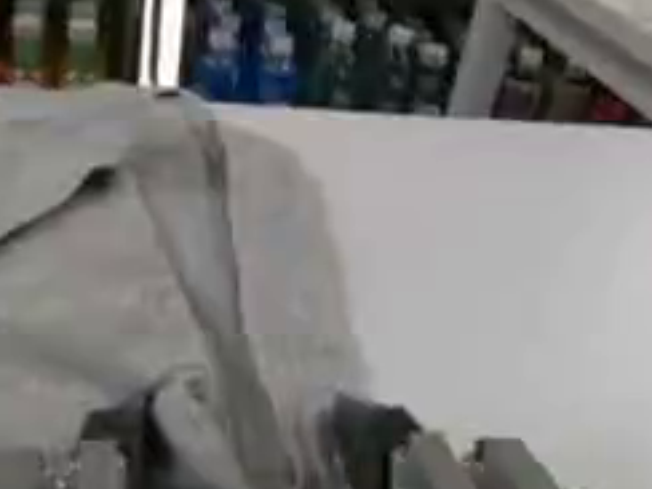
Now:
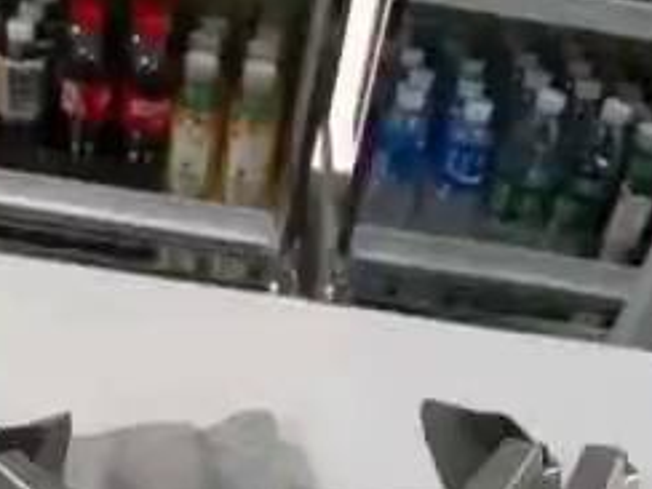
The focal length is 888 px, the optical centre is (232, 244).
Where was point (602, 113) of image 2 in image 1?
[388, 38]
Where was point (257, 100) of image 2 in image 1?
[84, 53]
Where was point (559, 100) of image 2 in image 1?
[350, 29]
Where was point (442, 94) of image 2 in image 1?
[250, 35]
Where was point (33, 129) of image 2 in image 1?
out of view
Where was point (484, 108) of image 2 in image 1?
[288, 42]
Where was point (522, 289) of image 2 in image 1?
hidden
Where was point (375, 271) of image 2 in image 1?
hidden
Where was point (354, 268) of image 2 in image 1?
hidden
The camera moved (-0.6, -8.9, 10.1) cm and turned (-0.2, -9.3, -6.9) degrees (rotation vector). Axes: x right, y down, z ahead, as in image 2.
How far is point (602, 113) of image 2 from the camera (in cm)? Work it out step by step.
Match in image 1: (388, 38)
Lens distortion: small
Without the rotation = (388, 38) rotated by (0.2, 9.3, 6.9) degrees = (568, 55)
Parallax in y = 55 - 113 = -58 px
Pixels from centre = 55 - 244 = -189 px
Depth = (focal length * move down - pixels from centre * move ahead) / parallax = (888 * (-8.9) - (-189) * 10.1) / (-58) = (-7903.2 - (-1908.9)) / (-58) = -5994.3 / (-58) = 103.4 cm
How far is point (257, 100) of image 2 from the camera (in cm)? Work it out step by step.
Match in image 1: (84, 53)
Lens distortion: small
Without the rotation = (84, 53) rotated by (0.2, 9.3, 6.9) degrees = (253, 44)
Parallax in y = 44 - 100 = -56 px
Pixels from centre = 44 - 244 = -200 px
Depth = (focal length * move down - pixels from centre * move ahead) / parallax = (888 * (-8.9) - (-200) * 10.1) / (-56) = (-7903.2 - (-2020)) / (-56) = -5883.2 / (-56) = 105.1 cm
